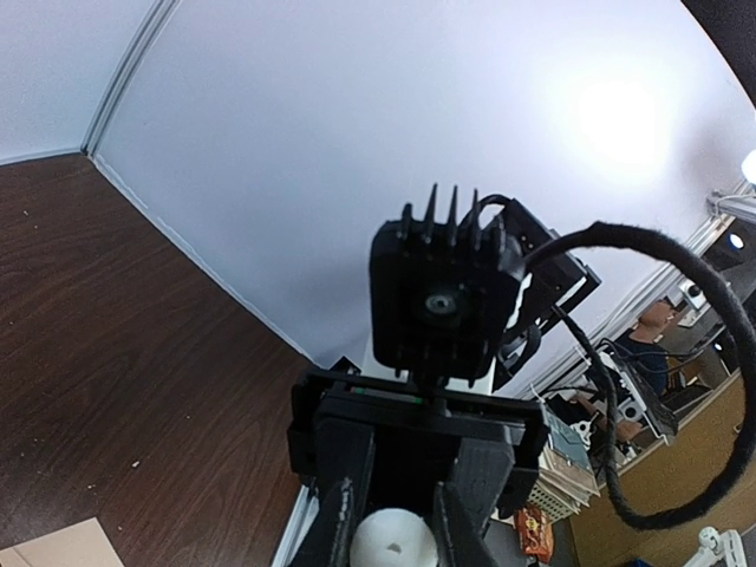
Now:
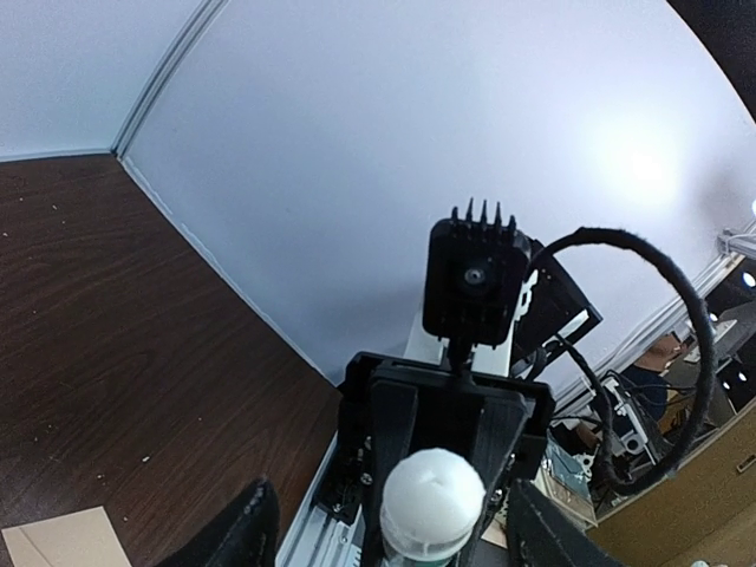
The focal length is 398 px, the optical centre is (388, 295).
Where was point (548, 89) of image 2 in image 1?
[526, 54]
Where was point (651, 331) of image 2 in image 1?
[644, 296]
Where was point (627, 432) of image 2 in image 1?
[625, 400]
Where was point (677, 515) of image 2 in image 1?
[677, 478]
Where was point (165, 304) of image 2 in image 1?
[145, 301]
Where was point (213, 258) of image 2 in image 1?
[192, 249]
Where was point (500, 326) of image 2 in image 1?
moved
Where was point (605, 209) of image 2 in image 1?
[590, 175]
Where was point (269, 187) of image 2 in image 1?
[244, 172]
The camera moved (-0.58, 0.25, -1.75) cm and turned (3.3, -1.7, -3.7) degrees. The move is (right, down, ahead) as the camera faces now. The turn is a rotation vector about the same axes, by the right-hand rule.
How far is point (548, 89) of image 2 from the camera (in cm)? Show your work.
Same point in image 1: (526, 54)
Lens distortion: too large to triangulate
Estimated depth ≈ 55.0 cm
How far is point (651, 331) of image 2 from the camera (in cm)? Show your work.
Same point in image 1: (644, 296)
Lens distortion: too large to triangulate
Estimated depth ≈ 61.9 cm
